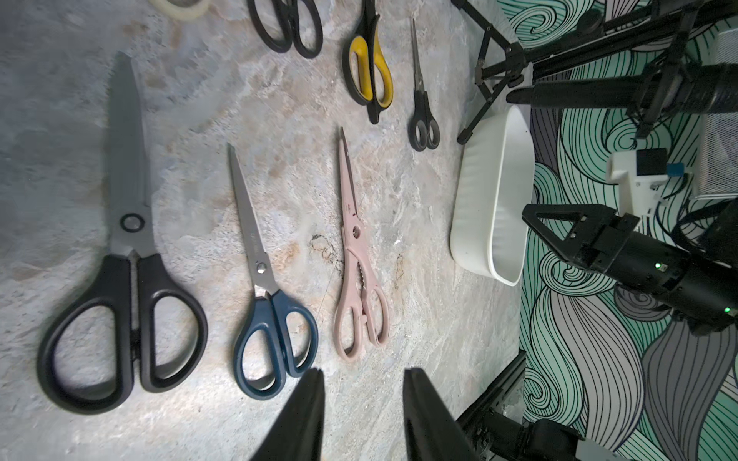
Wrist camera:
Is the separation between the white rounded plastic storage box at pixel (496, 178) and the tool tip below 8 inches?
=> no
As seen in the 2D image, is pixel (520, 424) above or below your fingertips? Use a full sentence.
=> In the 2D image, pixel (520, 424) is below the fingertips.
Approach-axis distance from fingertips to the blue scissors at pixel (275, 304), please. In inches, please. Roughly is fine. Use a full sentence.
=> Along where the gripper points, the separation between its tips and the blue scissors at pixel (275, 304) is 3 inches.
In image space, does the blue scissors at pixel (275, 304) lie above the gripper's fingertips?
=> Yes.
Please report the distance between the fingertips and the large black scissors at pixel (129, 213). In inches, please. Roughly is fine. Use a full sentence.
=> The large black scissors at pixel (129, 213) lies roughly 6 inches from the fingertips.
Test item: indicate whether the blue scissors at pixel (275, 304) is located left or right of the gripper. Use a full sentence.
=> The lateral correction needed for the blue scissors at pixel (275, 304) is to the left.
